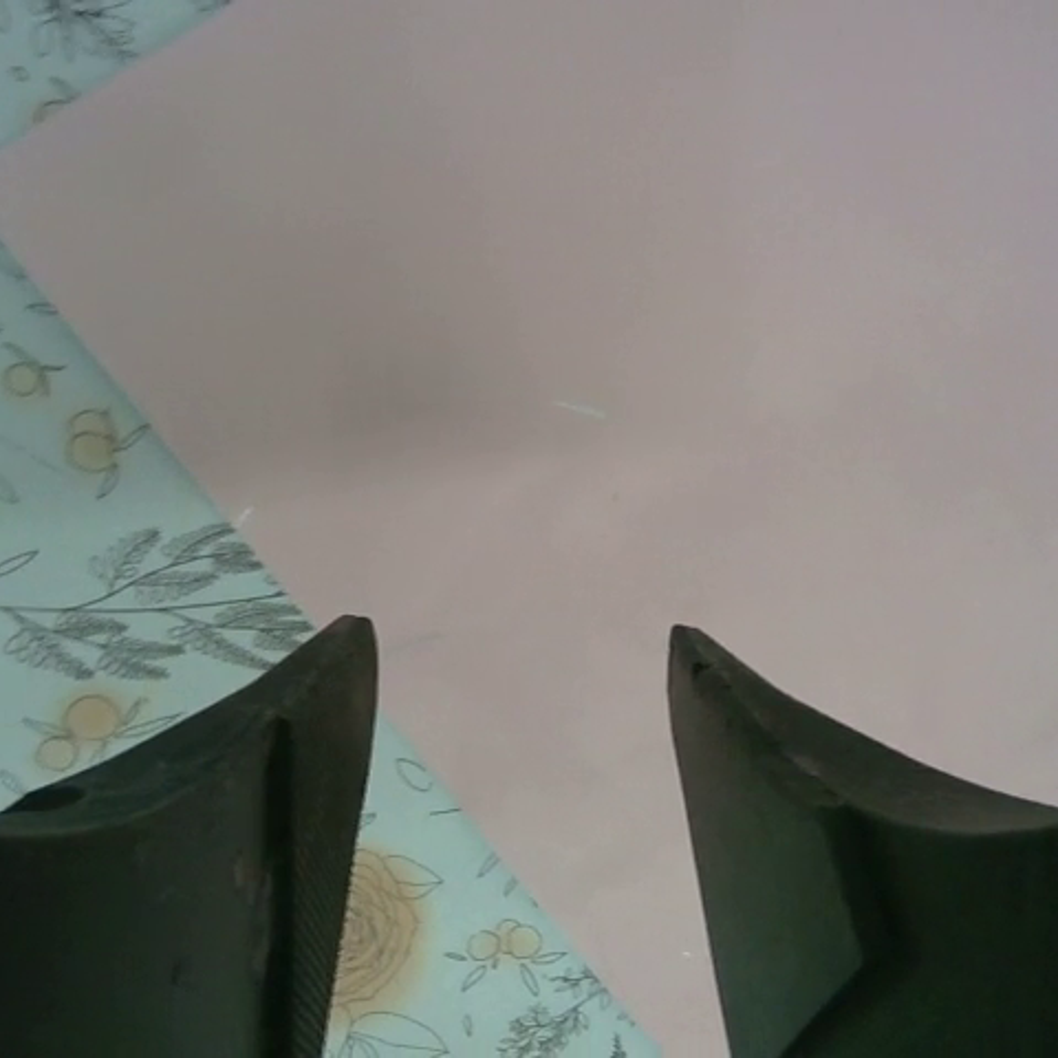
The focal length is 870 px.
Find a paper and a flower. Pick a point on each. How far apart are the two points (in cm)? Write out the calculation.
Paper: pixel (571, 329), depth: about 20.7 cm
Flower: pixel (380, 920), depth: about 21.3 cm
Offset in the image plane: about 15.2 cm
Depth offset = 21.3 - 20.7 = 0.6 cm
Distance = sqrt(offset in the image plane^2 + depth offset^2) = sqrt(15.2^2 + 0.6^2) = 15.2 cm
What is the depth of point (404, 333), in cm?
19.9
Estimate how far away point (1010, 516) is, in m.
0.236
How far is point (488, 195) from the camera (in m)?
0.199
